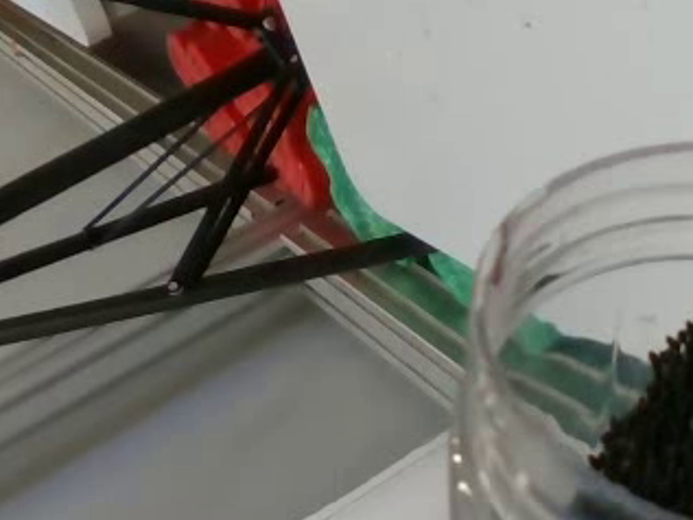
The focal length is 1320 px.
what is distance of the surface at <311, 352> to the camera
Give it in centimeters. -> About 105.8 centimeters.
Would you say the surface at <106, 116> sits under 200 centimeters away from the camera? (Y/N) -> Y
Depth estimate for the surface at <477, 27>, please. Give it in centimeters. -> The depth is 54.8 centimeters.
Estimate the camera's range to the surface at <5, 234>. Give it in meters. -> The depth is 1.341 meters.
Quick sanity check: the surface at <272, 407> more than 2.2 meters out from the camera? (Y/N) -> N
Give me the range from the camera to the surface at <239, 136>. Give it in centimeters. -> 117.2 centimeters or so.
